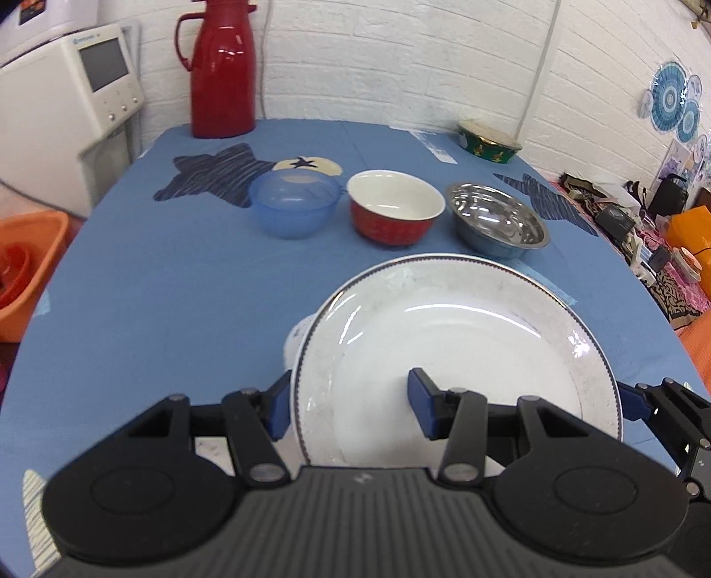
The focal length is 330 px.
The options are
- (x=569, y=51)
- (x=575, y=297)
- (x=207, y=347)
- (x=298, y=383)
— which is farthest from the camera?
(x=569, y=51)

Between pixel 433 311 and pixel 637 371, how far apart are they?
32.1 centimetres

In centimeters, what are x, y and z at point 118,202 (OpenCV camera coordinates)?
(-34.6, -12.9, 35.2)

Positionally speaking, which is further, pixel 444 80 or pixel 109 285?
pixel 444 80

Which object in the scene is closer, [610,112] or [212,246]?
[212,246]

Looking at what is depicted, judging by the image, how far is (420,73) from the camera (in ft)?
2.065

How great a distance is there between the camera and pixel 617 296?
0.393 meters

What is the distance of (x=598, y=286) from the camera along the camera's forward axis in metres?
0.398

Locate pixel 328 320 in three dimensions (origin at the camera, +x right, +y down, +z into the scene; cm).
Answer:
(-1.8, 1.2, 15.7)

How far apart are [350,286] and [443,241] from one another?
9.98 inches

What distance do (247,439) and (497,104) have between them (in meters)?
0.902

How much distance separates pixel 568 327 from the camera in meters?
0.171

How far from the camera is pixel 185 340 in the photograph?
240mm

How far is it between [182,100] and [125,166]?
0.675 ft

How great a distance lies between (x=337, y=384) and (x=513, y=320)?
0.363 ft

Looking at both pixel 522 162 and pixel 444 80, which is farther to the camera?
pixel 522 162

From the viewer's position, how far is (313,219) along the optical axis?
0.329m

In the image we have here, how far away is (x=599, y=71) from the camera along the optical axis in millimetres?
624

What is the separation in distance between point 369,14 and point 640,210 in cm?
112.5

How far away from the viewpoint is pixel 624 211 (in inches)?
31.70

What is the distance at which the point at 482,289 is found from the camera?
19.0 centimetres

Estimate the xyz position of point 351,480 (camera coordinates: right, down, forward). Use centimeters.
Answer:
(-0.3, 3.6, 5.7)

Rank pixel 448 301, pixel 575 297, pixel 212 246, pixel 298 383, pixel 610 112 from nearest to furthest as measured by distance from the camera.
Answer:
1. pixel 298 383
2. pixel 448 301
3. pixel 212 246
4. pixel 575 297
5. pixel 610 112
